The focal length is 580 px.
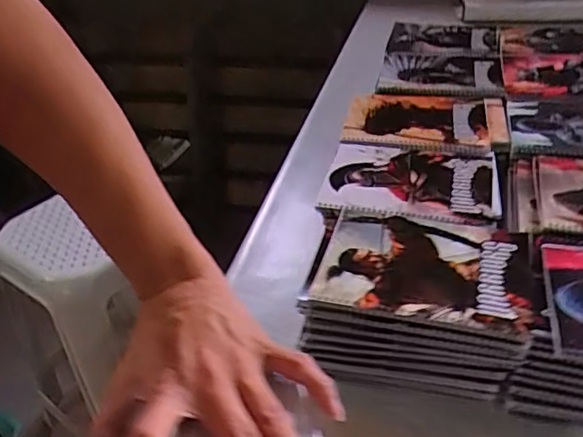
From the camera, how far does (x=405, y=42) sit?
1025 millimetres

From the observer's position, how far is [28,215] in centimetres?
122.4

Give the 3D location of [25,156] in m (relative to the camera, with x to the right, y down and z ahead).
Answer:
(-0.149, -0.035, 0.336)

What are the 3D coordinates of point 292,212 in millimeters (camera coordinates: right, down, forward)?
(2, -9, 841)

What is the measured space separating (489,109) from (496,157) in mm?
121

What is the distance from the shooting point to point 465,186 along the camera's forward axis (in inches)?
26.50

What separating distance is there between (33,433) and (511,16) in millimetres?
1463

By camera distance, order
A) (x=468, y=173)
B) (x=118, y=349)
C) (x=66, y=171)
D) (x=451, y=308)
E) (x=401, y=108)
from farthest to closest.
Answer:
1. (x=118, y=349)
2. (x=401, y=108)
3. (x=468, y=173)
4. (x=451, y=308)
5. (x=66, y=171)

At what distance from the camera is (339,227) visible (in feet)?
2.018

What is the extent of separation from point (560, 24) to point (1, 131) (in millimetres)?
1264

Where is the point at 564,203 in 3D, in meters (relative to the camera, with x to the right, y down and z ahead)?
(0.304, -0.017, 0.632)

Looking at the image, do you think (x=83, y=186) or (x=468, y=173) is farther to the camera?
(x=468, y=173)

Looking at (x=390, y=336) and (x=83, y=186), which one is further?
(x=390, y=336)

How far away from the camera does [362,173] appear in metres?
0.699

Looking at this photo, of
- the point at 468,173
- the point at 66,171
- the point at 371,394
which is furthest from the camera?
the point at 468,173

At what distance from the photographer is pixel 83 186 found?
1.104ft

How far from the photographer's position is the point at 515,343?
0.488 meters

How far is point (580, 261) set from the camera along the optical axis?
1.831 ft

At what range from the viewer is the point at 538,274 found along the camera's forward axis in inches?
21.47

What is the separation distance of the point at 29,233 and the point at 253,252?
0.580 metres

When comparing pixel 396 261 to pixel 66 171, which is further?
pixel 396 261

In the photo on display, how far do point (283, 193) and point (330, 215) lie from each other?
24.1 cm

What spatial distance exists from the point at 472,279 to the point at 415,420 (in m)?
0.146
